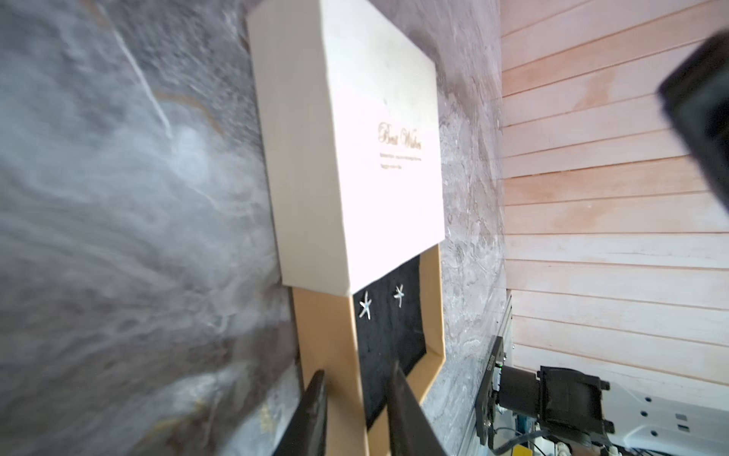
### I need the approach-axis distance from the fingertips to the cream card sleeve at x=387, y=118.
About 1.6 in

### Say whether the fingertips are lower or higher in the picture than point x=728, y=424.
Higher

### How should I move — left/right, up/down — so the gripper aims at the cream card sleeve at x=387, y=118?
Right 0.4 in / up 3.2 in

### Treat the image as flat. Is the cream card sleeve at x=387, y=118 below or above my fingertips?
Above

